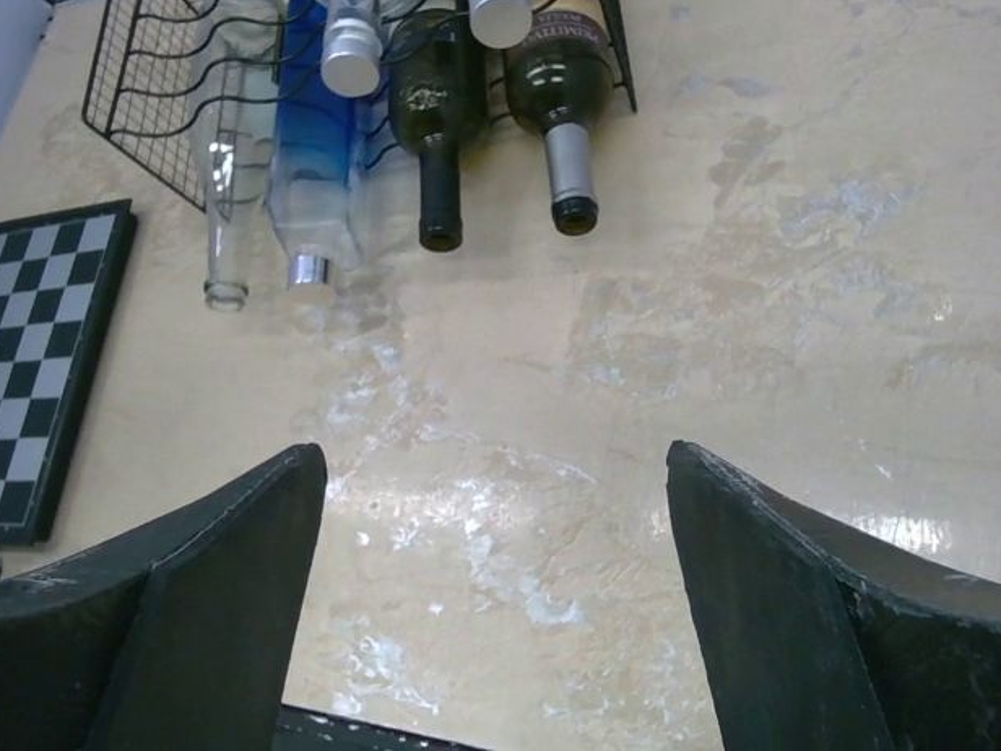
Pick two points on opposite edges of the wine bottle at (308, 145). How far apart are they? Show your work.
Real size ≈ 6.4 cm
Endpoints: (275, 145), (363, 145)
Size in pixels = 363 − 275 = 88 px
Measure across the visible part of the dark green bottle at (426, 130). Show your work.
Real size ≈ 6.5 cm
Endpoints: (394, 130), (483, 130)
Size in pixels = 483 − 394 = 89 px
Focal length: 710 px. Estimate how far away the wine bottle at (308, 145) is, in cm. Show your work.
Distance = focal length × real size / size in pixels = 710 × 6.4 / 88 = 51.6 cm
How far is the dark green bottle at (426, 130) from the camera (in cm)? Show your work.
Distance = focal length × real size / size in pixels = 710 × 6.5 / 89 = 51.9 cm
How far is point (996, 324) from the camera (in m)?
0.385
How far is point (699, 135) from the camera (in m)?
0.491
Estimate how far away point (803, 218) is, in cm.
44.4
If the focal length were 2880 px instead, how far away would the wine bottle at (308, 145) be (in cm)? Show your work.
Distance = focal length × real size / size in pixels = 2880 × 6.4 / 88 = 209.5 cm
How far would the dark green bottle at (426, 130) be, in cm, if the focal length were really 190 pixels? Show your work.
Distance = focal length × real size / size in pixels = 190 × 6.5 / 89 = 13.9 cm
